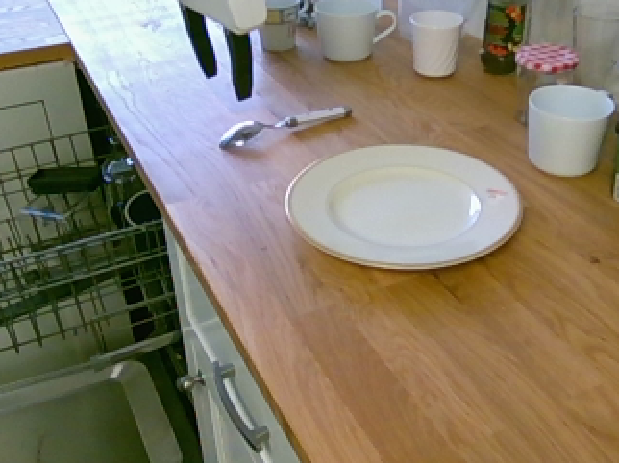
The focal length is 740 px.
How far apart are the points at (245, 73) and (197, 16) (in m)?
0.103
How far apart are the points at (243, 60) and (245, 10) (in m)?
0.083
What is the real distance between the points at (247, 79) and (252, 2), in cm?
11.2
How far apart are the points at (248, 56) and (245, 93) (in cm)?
4.6
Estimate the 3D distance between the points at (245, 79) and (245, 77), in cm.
0.3
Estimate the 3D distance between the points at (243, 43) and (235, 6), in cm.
7.1
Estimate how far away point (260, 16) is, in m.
0.769
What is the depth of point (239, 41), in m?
0.812
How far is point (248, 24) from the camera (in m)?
0.765
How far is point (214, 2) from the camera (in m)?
0.784
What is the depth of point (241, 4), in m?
0.752
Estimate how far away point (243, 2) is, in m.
0.753
